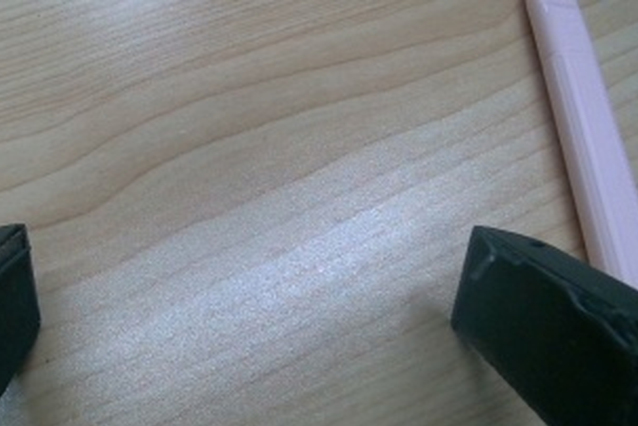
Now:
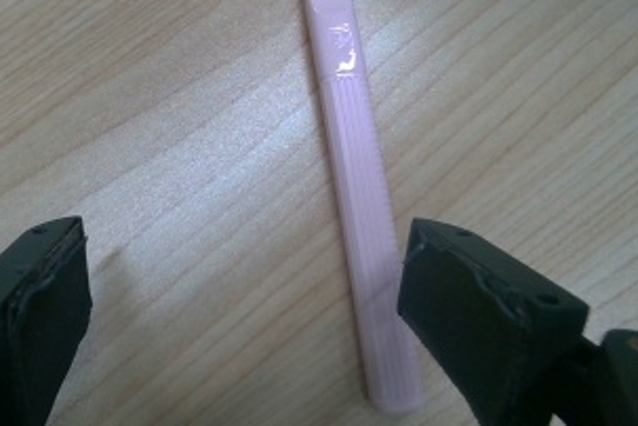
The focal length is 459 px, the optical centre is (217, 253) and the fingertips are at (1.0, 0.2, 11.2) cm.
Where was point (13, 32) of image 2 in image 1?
out of view
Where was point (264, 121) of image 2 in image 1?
[481, 86]
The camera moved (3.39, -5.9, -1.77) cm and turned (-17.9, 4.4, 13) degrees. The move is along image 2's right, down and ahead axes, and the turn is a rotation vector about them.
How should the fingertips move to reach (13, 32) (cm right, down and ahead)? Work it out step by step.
In image 1: out of view, so can't triangulate
Depth by eye ≈ 12.4 cm
Right of the camera = (x − centre x) × depth ÷ focal length = (13 − 217) × 12.4 ÷ 459 = -5.5 cm
Down from the camera = (y − centre y) × depth ÷ focal length = (32 − 253) × 12.4 ÷ 459 = -6.0 cm
From the fingertips = (right, down, depth) − fingertips = (-5.5, -6.0, 12.4) − (1.0, 0.2, 11.2) = (-6.5, -6.2, 1.2) cm
If I closed now, would that point be between the fingertips? no
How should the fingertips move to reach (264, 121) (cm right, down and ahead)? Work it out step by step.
In image 1: (481, 86)
Lens distortion: small
Without the rotation = (481, 86) rotated by (17.9, -4.4, -13) degrees = (417, -157)
Disparity in y = -157 − 121 = -278 px
Pixels from centre = -157 − 253 = -410 px
Depth = (focal length × move down − pixels from centre × move ahead) ÷ disparity = (459 × (-5.9) − (-410) × (-1.77)) ÷ (-278) = (-2708.1 − 725.7) ÷ (-278) = -3433.8 ÷ (-278) = 12.4 cm
Right of the camera = (x − centre x) × depth ÷ focal length = (264 − 217) × 12.4 ÷ 459 = 1.3 cm
Down from the camera = (y − centre y) × depth ÷ focal length = (121 − 253) × 12.4 ÷ 459 = -3.6 cm
From the fingertips = (right, down, depth) − fingertips = (1.3, -3.6, 12.4) − (1.0, 0.2, 11.2) = (0.3, -3.8, 1.2) cm
If I closed now, would that point be between the fingertips? no
